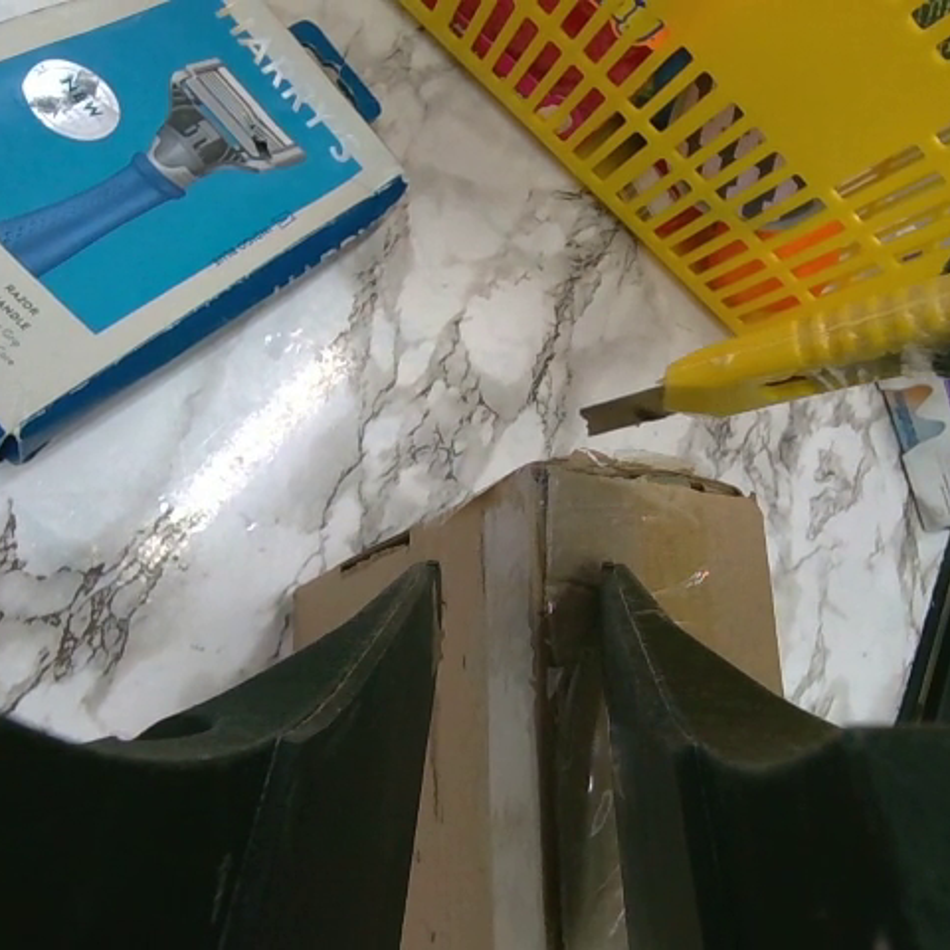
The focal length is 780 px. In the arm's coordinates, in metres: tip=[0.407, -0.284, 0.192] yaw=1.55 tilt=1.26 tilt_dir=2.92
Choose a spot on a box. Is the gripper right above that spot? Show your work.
Box: pixel (133, 167)
Where the gripper would land: (516, 582)
Offset right in the picture ≈ -0.083 m
Offset up in the picture ≈ 0.168 m
Picture right, in the arm's axes = (cos(yaw), sin(yaw)) = (cos(1.55), sin(1.55)) = (0.021, 1.000)
Picture up, in the arm's axes = (-sin(yaw), cos(yaw)) = (-1.000, 0.021)
Move = offset right * picture right + offset up * picture up = -0.083 * (0.021, 1.000) + 0.168 * (-1.000, 0.021) = (-0.170, -0.079) m
New position = tip + move = (0.407, -0.284) + (-0.170, -0.079) = (0.237, -0.363) m
Distance to move = sqrt((-0.170)^2 + (-0.079)^2) = 0.187 m
Lined up (within 0.02 m)? 0.187 >= 0.02, so no
